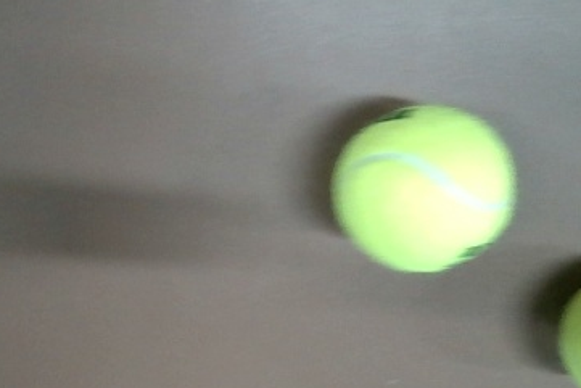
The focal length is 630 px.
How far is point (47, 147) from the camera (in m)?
0.277
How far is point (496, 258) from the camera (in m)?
0.300
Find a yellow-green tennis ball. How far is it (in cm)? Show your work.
Position in the image: (425, 181)
Opposite edges: (332, 188), (514, 188)
Span in the image = 514 - 332 = 182 px
True span: about 6.8 cm
Depth = focal length * true span / span in the image = 630 * 6.8 / 182 = 23.5 cm
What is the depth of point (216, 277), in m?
0.300
